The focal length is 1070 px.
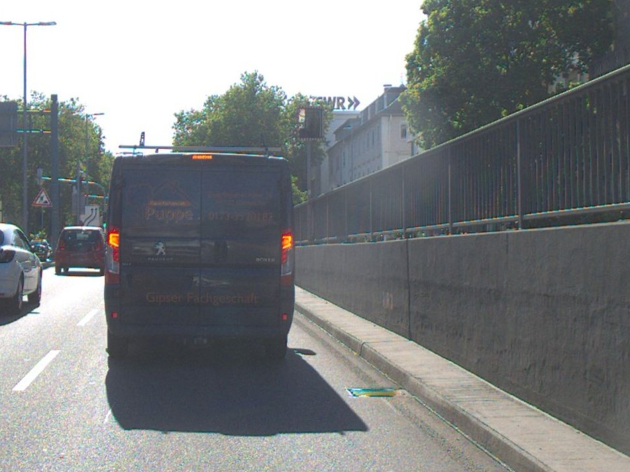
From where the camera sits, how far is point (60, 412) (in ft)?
27.5

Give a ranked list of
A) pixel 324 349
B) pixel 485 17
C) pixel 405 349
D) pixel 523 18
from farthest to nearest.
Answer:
pixel 523 18 > pixel 485 17 > pixel 324 349 > pixel 405 349

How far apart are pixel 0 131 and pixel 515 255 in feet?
142

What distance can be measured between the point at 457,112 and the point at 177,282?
31.3m

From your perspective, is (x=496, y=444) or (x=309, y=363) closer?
(x=496, y=444)

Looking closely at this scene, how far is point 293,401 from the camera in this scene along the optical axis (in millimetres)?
9255

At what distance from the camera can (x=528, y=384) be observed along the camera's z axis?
8.53 meters

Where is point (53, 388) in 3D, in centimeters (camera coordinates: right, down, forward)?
(-237, 133, 958)

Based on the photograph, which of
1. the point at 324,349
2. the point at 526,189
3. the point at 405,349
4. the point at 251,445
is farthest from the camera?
the point at 324,349

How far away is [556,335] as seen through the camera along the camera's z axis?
792cm

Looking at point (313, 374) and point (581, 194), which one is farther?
point (313, 374)

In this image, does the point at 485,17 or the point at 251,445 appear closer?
the point at 251,445

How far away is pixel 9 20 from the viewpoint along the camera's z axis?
38.8 meters

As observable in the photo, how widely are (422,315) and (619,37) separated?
2944cm

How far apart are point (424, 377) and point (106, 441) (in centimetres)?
339

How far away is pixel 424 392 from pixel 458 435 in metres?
1.75

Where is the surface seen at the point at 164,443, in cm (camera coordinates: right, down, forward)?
(-103, 135, 727)

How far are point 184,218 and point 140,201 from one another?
49 centimetres

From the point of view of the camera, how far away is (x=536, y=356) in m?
8.35

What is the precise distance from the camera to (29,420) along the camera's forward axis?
26.6 ft

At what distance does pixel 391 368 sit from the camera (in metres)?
10.9

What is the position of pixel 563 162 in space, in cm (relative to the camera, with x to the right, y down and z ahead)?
(198, -56, 878)

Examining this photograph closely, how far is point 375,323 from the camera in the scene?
14.7m
